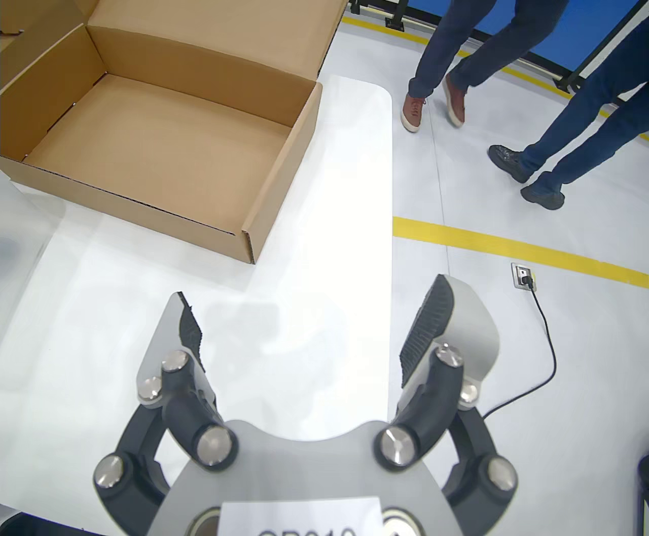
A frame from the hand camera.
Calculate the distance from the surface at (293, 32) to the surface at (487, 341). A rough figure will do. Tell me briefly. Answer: roughly 14 inches
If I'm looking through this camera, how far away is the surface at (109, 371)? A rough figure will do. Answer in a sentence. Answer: It's about 8 inches away.
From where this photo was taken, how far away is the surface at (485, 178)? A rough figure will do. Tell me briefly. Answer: Roughly 46 inches from the viewpoint.
